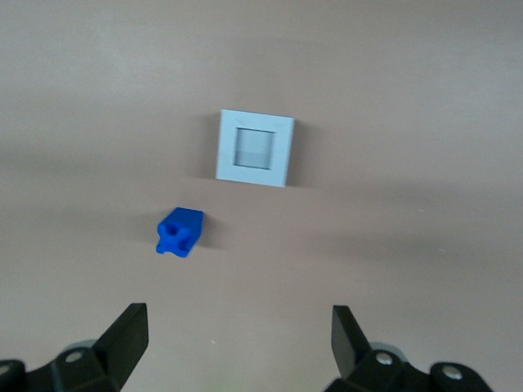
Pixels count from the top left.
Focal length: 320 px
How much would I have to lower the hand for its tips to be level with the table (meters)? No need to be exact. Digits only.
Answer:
0.35
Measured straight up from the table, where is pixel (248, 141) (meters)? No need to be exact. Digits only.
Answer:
0.07
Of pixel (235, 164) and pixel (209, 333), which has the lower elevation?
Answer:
pixel (209, 333)
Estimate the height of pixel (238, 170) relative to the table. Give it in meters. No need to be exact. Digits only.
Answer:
0.08
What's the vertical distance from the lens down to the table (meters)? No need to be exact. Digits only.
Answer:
0.48
